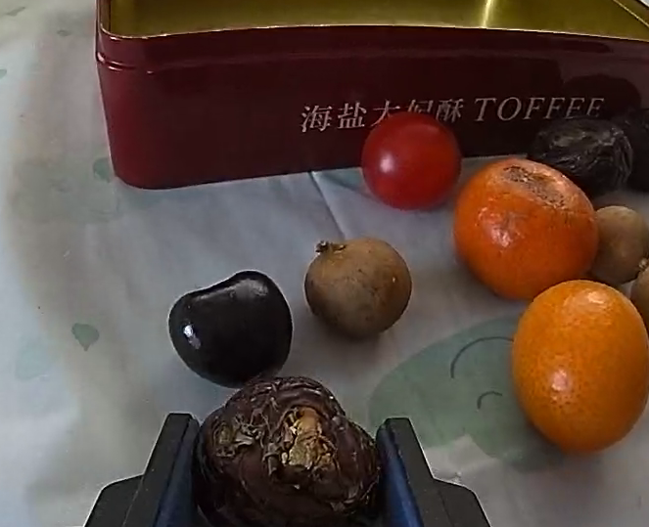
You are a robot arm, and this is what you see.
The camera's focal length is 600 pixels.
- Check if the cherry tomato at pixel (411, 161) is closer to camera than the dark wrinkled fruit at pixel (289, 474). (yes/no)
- no
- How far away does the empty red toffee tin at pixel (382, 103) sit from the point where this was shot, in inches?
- I'd estimate 7.2 in.
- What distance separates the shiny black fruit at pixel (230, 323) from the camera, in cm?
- The shiny black fruit at pixel (230, 323) sits about 12.8 cm away.
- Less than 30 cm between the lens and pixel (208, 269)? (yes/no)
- yes
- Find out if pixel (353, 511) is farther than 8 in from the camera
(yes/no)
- no
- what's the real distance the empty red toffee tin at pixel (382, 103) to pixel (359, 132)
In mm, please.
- I'd say 12 mm.
